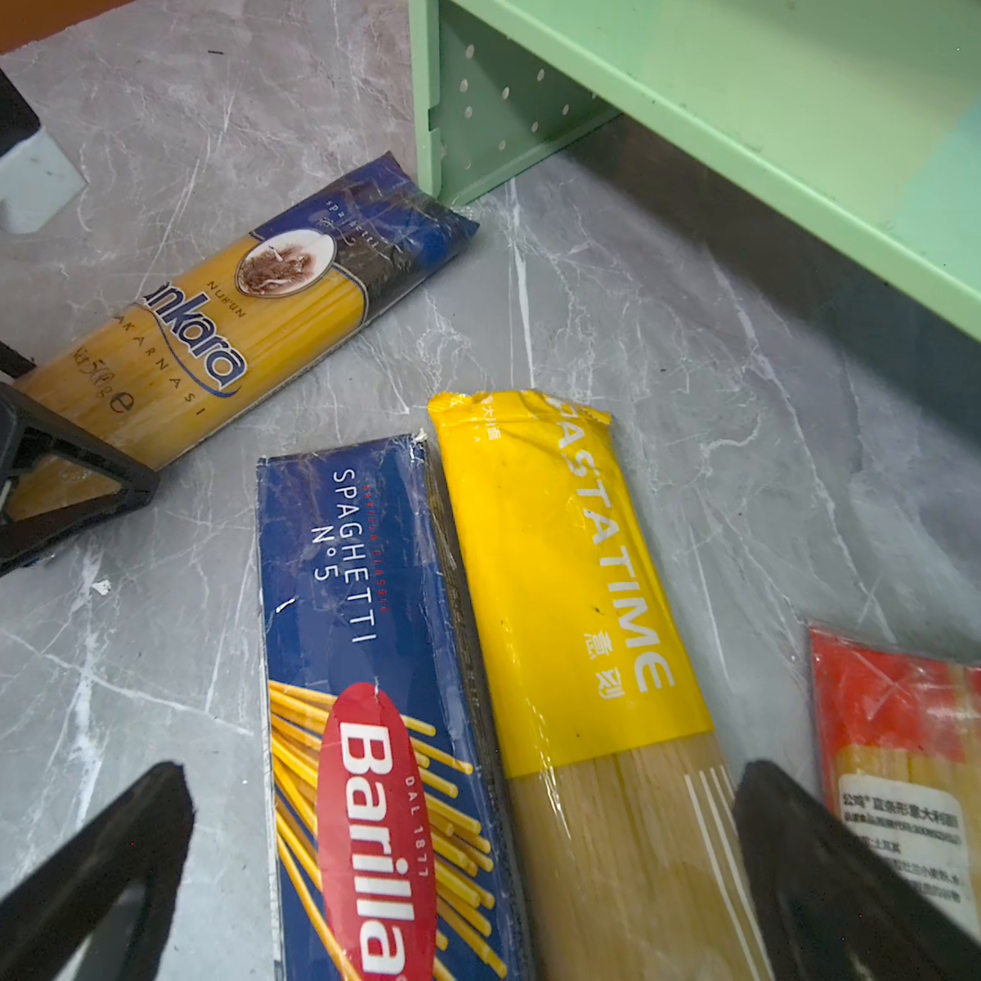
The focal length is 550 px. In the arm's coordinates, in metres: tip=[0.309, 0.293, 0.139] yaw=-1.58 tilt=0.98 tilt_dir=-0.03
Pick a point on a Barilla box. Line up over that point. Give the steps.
Barilla box: at (368, 595)
Spot straight below the gripper: (456, 797)
Gap right in the image: about -0.033 m
Gap up in the image: about 0.061 m
Image right, in the arm's axes = (cos(yaw), sin(yaw)) = (cos(-1.58), sin(-1.58)) = (-0.009, -1.000)
Image up, in the arm's axes = (-sin(yaw), cos(yaw)) = (1.000, -0.009)
Move = gap right * image right + gap up * image up = -0.033 * (-0.009, -1.000) + 0.061 * (1.000, -0.009) = (0.061, 0.032) m
Target = tip + move = (0.309, 0.293) + (0.061, 0.032) = (0.370, 0.325) m
Distance to move = sqrt(0.061^2 + 0.032^2) = 0.069 m
Lined up before the move (within 0.02 m)? 0.069 >= 0.02, so no
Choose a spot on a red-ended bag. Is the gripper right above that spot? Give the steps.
Red-ended bag: at (936, 722)
Spot straight below the gripper: (456, 797)
Gap right in the image: about 0.171 m
Gap up in the image: about 0.020 m
Image right, in the arm's axes = (cos(yaw), sin(yaw)) = (cos(-1.58), sin(-1.58)) = (-0.009, -1.000)
Image up, in the arm's axes = (-sin(yaw), cos(yaw)) = (1.000, -0.009)
Move = gap right * image right + gap up * image up = 0.171 * (-0.009, -1.000) + 0.020 * (1.000, -0.009) = (0.018, -0.171) m
Target = tip + move = (0.309, 0.293) + (0.018, -0.171) = (0.327, 0.122) m
Distance to move = sqrt(0.018^2 + (-0.171)^2) = 0.172 m
Lined up (within 0.02 m)? 0.172 >= 0.02, so no
